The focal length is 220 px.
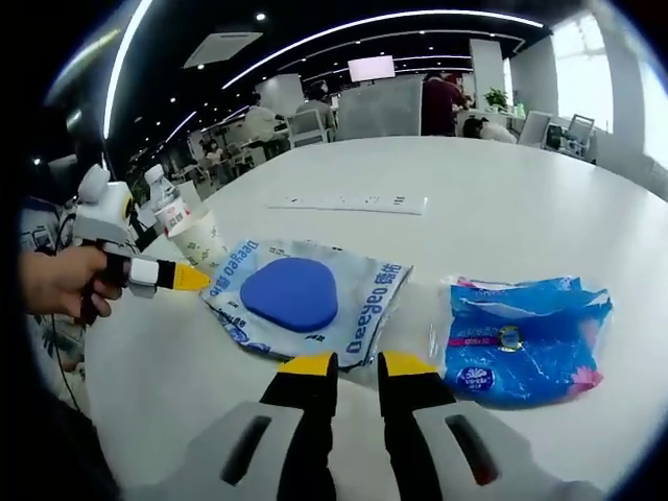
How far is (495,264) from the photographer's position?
201 mm

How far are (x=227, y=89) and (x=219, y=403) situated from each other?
642.6 centimetres

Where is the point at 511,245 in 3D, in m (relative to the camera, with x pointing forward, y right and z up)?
(0.216, 0.189, 0.012)

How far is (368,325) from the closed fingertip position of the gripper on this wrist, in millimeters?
29

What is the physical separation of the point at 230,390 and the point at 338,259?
0.547ft

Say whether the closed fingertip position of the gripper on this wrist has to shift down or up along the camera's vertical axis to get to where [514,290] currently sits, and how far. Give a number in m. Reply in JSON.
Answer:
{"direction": "up", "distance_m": 0.034}

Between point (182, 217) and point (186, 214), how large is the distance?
1.0cm

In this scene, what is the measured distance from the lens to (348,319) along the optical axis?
174 millimetres

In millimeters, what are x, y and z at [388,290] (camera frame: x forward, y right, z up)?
(174, 28, -28)

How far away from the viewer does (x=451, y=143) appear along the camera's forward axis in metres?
0.639

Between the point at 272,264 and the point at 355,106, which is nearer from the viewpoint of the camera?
the point at 272,264

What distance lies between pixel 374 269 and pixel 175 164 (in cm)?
599.0

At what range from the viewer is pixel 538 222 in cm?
23.9

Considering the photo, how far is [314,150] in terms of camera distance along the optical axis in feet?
2.780

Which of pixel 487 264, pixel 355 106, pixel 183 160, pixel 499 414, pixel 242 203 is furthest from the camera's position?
pixel 183 160

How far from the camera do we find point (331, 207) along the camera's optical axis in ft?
1.205

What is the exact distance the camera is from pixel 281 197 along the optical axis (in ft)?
1.507

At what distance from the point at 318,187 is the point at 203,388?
42.4 cm

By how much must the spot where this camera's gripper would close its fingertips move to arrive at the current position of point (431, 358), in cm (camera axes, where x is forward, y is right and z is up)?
(1.6, 4.6, -2.0)

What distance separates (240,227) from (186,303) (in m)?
0.192

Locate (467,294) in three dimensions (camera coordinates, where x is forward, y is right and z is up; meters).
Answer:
(0.122, 0.070, -0.024)

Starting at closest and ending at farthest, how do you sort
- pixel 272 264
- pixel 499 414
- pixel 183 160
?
pixel 499 414, pixel 272 264, pixel 183 160

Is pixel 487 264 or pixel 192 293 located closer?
pixel 487 264

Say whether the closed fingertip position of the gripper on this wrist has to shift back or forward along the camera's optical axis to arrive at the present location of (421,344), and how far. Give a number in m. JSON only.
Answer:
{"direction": "forward", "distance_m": 0.028}

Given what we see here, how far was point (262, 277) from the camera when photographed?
229mm

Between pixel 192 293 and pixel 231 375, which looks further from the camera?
pixel 192 293

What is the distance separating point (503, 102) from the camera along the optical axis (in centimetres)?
217.3
